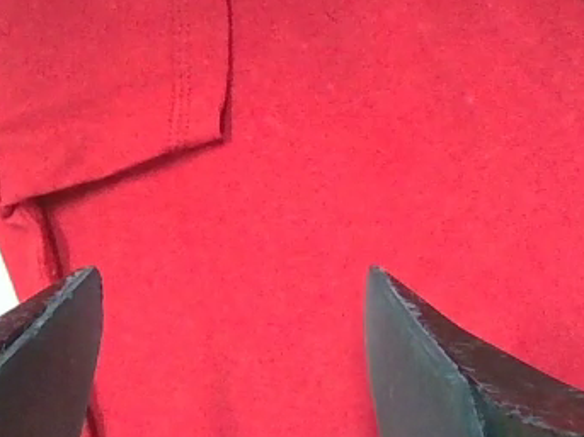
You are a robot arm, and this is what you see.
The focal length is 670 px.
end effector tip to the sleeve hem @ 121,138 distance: 15 cm
